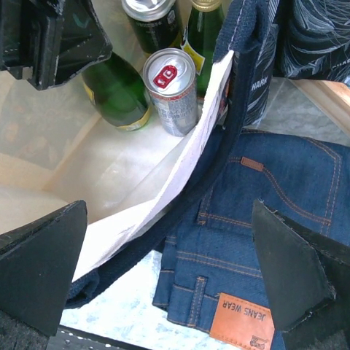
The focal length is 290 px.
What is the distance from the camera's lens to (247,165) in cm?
35.6

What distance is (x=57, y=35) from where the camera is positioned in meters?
0.166

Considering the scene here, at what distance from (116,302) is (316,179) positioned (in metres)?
0.302

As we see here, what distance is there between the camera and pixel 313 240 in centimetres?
9.2

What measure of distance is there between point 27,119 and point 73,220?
22.9cm

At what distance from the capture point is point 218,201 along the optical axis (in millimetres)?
352

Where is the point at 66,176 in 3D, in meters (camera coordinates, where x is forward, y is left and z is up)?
(0.408, 0.154, -0.003)

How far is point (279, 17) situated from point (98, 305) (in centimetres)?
38.5

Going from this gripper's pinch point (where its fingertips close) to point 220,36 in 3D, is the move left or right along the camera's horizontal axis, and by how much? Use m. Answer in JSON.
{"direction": "right", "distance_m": 0.031}

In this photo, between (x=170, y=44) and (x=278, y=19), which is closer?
(x=278, y=19)

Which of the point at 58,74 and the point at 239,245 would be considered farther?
the point at 239,245

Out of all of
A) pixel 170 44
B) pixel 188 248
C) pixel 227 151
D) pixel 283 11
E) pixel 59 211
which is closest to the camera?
pixel 59 211

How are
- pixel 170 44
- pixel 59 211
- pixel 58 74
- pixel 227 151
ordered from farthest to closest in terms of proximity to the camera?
pixel 170 44 → pixel 227 151 → pixel 58 74 → pixel 59 211

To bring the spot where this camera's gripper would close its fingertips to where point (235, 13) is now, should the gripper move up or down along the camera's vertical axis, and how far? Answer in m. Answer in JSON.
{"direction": "up", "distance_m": 0.107}

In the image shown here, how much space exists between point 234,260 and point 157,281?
0.098 meters

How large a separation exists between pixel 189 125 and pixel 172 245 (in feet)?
0.501

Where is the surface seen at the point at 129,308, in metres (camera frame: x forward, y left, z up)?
(0.376, 0.060, -0.175)

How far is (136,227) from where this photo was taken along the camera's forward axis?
15.7cm

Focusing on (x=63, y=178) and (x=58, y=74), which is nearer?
(x=58, y=74)

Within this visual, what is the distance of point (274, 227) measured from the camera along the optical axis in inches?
4.51

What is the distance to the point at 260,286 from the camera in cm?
33.6

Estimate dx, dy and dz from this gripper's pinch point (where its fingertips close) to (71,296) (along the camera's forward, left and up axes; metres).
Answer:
(0.003, 0.051, -0.047)

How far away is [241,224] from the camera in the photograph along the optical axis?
0.348m

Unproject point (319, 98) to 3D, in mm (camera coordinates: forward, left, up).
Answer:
(376, -192, 101)

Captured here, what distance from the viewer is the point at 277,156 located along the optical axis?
1.171 feet

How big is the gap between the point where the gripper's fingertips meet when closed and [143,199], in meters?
0.229
